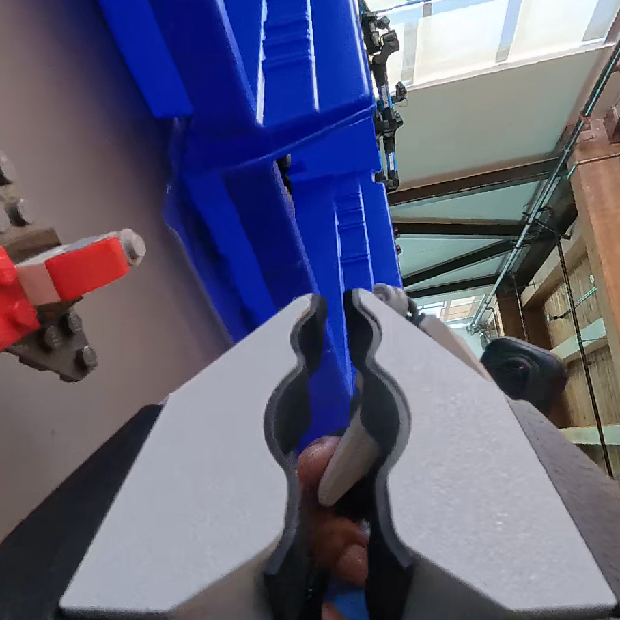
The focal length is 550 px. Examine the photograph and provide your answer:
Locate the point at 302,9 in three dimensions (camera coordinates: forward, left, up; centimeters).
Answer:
(33.1, 0.3, 16.9)

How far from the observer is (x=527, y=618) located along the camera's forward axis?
5.9cm

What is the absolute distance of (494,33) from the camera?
4.00 metres

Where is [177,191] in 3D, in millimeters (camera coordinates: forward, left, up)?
(281, 63, 56)

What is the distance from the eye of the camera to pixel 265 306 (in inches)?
13.52

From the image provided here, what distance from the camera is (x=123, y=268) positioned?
0.12 m

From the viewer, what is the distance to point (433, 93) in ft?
14.68

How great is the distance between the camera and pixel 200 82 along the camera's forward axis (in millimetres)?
242

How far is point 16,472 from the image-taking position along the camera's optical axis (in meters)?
0.14

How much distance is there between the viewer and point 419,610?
67 millimetres

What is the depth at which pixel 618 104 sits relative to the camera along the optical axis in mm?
4867
